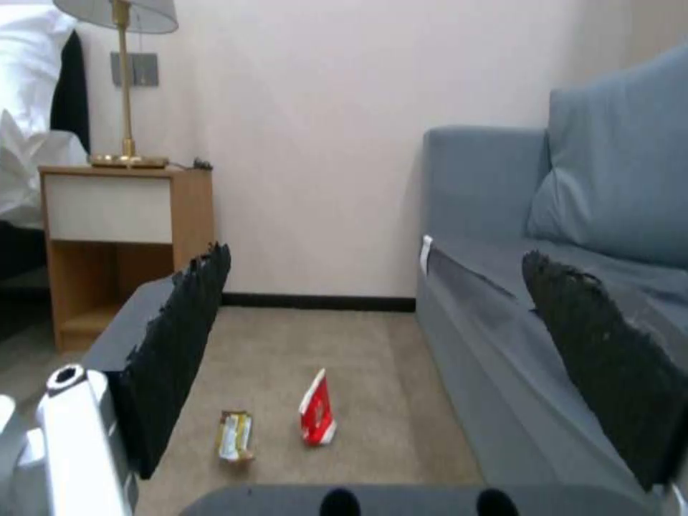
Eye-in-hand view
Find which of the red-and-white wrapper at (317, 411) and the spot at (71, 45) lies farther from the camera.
spot at (71, 45)
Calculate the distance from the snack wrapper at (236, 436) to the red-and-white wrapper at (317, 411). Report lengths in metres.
0.18
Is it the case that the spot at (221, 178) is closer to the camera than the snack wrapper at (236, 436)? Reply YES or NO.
NO
